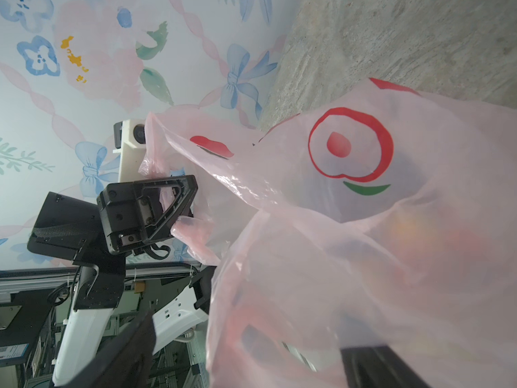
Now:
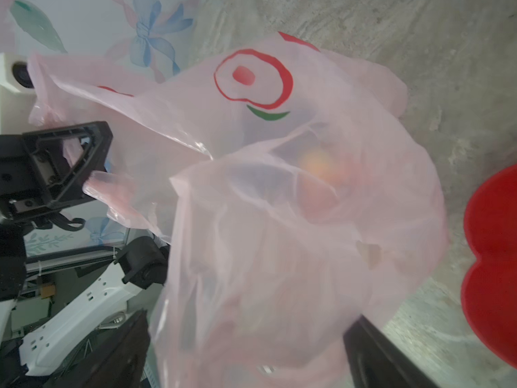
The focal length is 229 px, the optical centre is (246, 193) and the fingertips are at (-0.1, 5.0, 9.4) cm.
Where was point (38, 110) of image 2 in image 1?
[146, 163]
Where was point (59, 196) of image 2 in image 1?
[152, 235]
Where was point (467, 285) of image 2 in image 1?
out of view
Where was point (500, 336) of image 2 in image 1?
out of view
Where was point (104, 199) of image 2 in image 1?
[186, 240]
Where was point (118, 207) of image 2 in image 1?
[196, 248]
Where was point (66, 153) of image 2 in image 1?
[162, 198]
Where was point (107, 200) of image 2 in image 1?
[188, 241]
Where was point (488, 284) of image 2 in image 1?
out of view
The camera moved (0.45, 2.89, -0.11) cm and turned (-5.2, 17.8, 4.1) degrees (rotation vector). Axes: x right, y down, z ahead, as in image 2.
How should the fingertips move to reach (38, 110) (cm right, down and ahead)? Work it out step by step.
Same point in image 1: (146, 163)
Lens distortion: small, but non-square pixels can throw off triangulation
Estimated depth ≈ 21.7 cm
Right of the camera ≈ -19.7 cm
Down from the camera ≈ -7.5 cm
From the fingertips = (right, down, depth) - fingertips = (-19.7, -7.5, 21.7) - (-0.1, 5.0, 9.4) = (-19.6, -12.5, 12.3) cm
If I closed now, would that point be between the fingertips? no
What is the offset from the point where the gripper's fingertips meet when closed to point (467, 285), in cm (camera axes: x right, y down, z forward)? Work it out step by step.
Same point in image 1: out of view, so can't triangulate
Estimated depth ≈ 19.9 cm
Right of the camera ≈ 19.3 cm
Down from the camera ≈ 7.5 cm
From the fingertips = (right, down, depth) - fingertips = (19.3, 7.5, 19.9) - (-0.1, 5.0, 9.4) = (19.4, 2.5, 10.5) cm
If I closed now, would that point be between the fingertips? no
